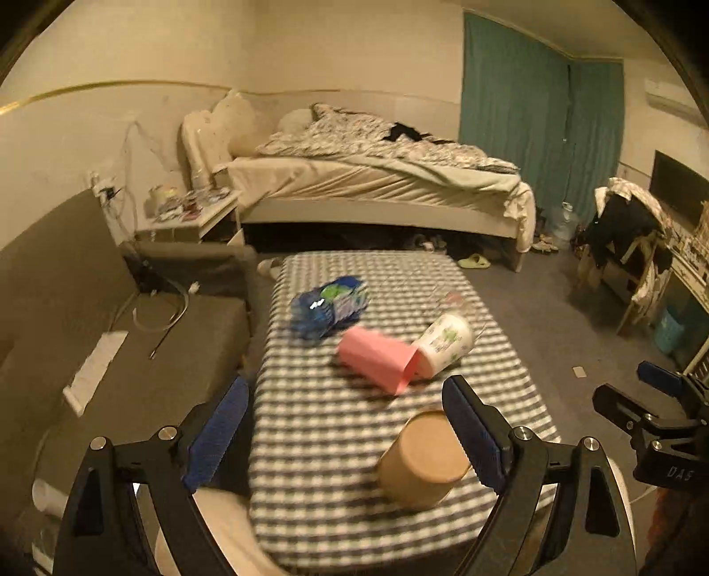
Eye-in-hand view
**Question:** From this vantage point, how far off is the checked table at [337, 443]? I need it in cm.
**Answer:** Around 27.9 cm

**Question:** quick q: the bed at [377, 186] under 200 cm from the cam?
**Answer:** Yes

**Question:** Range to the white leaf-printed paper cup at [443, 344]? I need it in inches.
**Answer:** Around 13.1 in

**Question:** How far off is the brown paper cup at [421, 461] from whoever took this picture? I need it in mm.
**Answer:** Around 188 mm

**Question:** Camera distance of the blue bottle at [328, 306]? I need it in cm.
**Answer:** Around 38.1 cm

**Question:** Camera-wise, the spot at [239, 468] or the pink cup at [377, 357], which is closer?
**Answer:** The pink cup at [377, 357]

